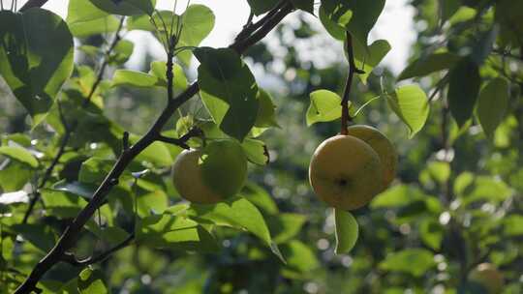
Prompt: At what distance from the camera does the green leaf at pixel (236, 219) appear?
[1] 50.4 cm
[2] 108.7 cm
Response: [2] 108.7 cm

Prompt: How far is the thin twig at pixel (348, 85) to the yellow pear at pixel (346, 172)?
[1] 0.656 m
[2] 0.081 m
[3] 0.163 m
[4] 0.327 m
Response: [2] 0.081 m

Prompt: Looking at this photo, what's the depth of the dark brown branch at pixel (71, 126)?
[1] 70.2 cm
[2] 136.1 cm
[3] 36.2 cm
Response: [2] 136.1 cm

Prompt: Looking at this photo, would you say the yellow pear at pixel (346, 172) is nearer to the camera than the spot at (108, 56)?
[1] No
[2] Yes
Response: [2] Yes

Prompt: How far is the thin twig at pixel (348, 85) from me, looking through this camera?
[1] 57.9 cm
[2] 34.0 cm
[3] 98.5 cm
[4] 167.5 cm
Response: [3] 98.5 cm

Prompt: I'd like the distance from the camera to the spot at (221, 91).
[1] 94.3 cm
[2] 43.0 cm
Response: [1] 94.3 cm

